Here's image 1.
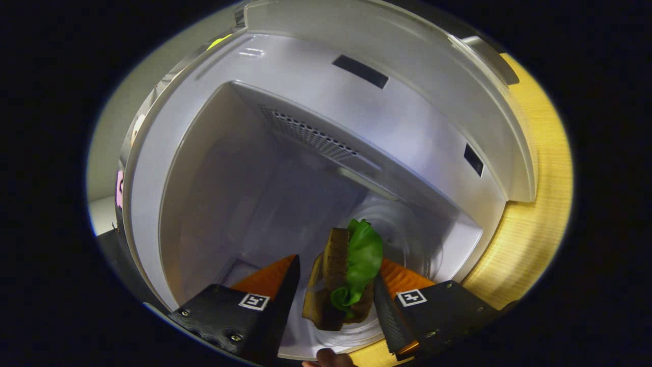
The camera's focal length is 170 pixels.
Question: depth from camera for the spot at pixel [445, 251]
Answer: Roughly 101 mm.

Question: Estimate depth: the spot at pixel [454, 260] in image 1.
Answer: Roughly 91 mm.

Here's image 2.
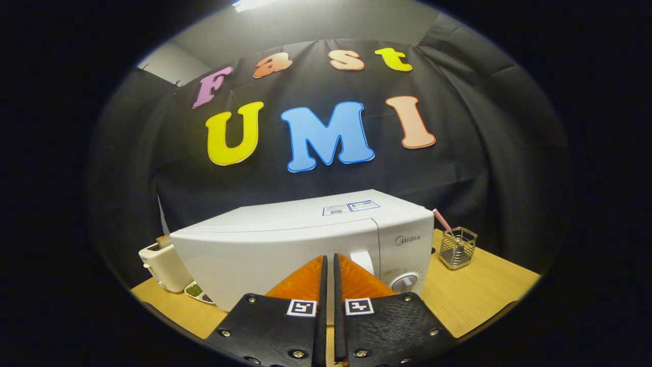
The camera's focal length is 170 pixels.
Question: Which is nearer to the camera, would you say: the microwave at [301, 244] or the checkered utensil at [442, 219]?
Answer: The microwave.

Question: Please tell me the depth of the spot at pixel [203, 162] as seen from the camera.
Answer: Roughly 611 mm.

